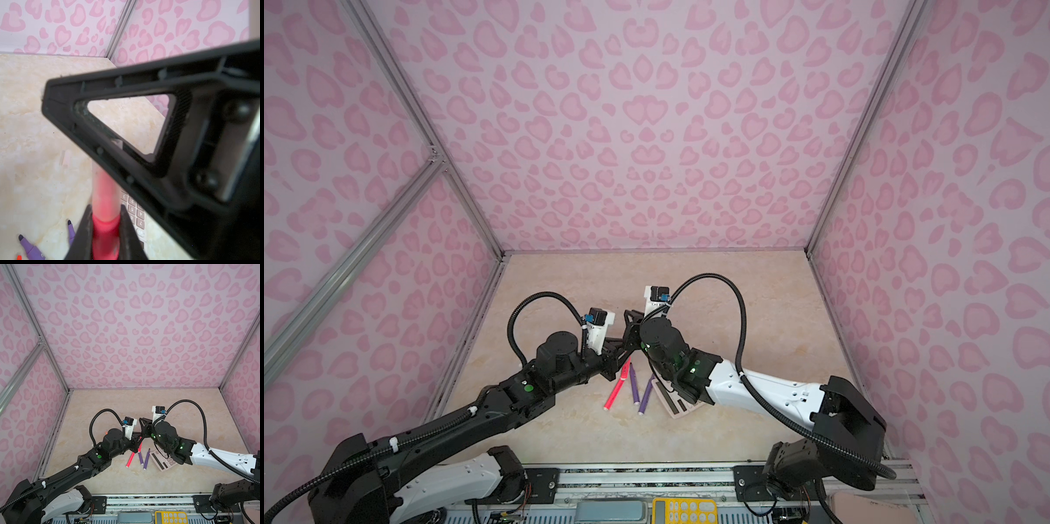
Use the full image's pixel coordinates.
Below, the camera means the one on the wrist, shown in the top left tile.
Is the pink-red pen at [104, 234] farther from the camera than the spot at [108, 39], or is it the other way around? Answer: the spot at [108, 39]
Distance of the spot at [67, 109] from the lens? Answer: ~5.9 centimeters
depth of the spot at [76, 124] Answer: ~6.1 centimeters
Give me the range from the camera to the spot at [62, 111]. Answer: ~6.0 centimeters
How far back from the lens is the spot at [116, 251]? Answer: ~6.5 centimeters
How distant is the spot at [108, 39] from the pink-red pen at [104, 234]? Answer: ~82.1 centimeters
